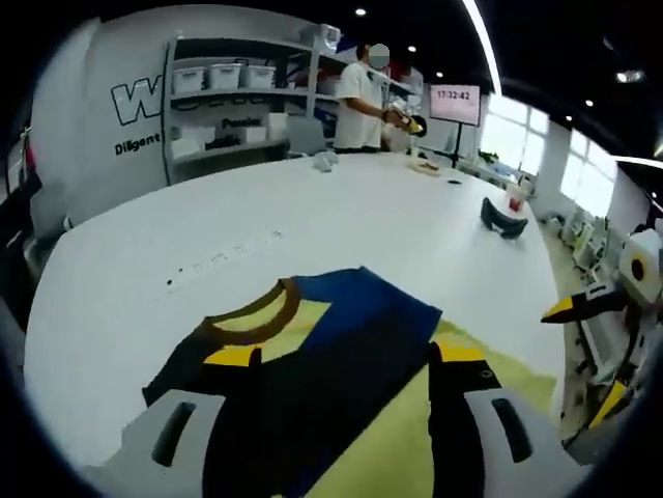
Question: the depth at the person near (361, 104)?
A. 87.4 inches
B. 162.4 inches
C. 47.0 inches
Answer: C

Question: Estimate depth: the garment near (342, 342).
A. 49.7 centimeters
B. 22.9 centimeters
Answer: B

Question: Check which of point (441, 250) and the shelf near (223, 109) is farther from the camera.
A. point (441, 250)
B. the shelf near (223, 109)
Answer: B

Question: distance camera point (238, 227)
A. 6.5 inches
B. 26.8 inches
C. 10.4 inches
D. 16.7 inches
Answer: D

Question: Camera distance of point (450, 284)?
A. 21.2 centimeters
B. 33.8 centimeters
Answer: B

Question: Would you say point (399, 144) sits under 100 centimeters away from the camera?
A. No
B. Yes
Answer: A

